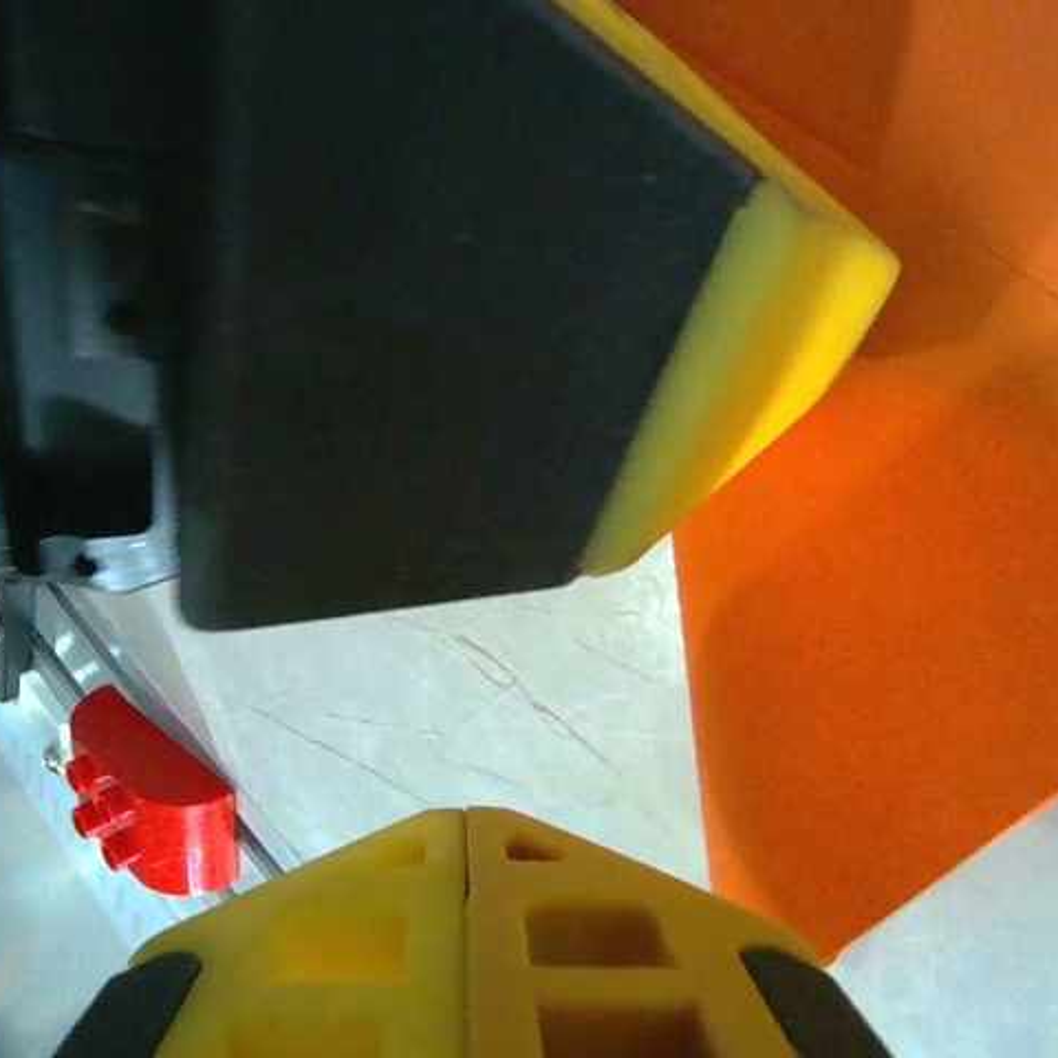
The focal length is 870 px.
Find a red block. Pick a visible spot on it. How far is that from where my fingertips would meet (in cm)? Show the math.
Where the fingertips would meet: at (466, 858), depth ≈ 9.3 cm
Red block: at (144, 796), depth ≈ 21.8 cm
Ahead = object depth - fingertip depth = 21.8 - 9.3 = 12.5 cm
Right of the fingertips ≈ -7.9 cm
Down from the fingertips ≈ 3.2 cm
Total distance = √(ahead² + right² + down²) = √(12.5² + (-7.9)² + 3.2²) = 15.1 cm
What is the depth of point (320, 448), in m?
0.062
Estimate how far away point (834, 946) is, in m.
0.105
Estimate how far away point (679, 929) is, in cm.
6.6
